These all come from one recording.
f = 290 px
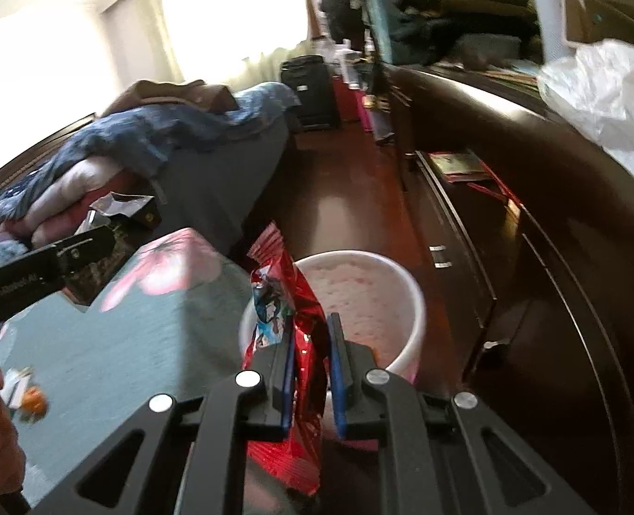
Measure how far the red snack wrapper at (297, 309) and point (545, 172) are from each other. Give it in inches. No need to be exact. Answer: 9
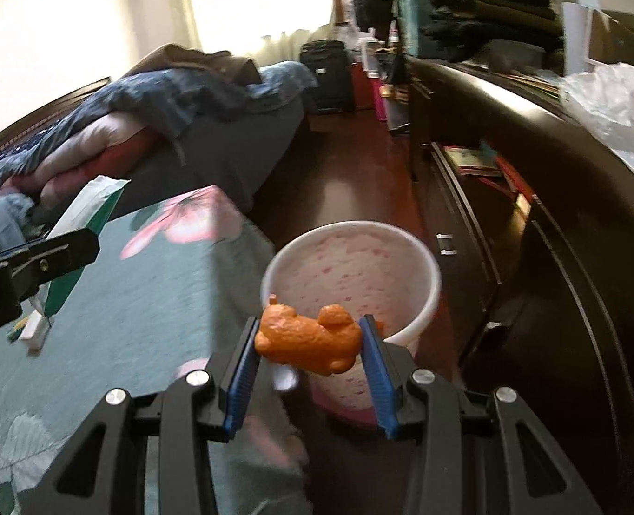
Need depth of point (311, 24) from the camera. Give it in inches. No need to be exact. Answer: 85
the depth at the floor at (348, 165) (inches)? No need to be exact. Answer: 64
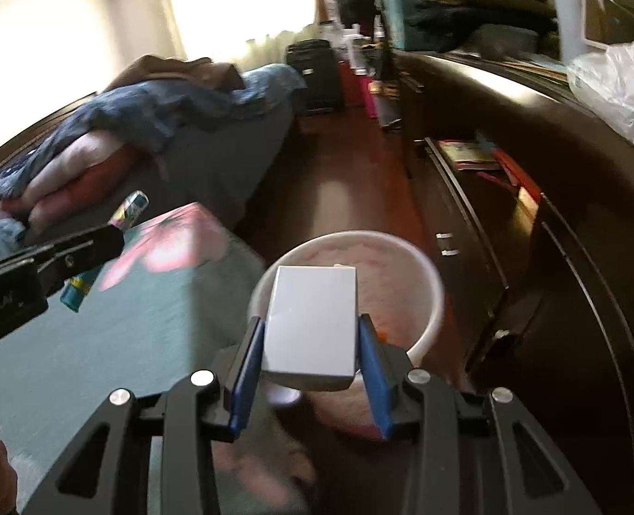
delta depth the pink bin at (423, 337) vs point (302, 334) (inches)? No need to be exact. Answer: 6
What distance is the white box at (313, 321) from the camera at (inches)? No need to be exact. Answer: 4
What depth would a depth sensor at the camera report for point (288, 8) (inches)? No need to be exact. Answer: 79
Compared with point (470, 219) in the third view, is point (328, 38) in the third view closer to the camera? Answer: nope
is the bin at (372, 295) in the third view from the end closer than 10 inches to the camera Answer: nope
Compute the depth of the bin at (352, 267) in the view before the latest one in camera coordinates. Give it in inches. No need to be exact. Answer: 19
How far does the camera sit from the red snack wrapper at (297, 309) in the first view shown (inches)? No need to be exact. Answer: 4
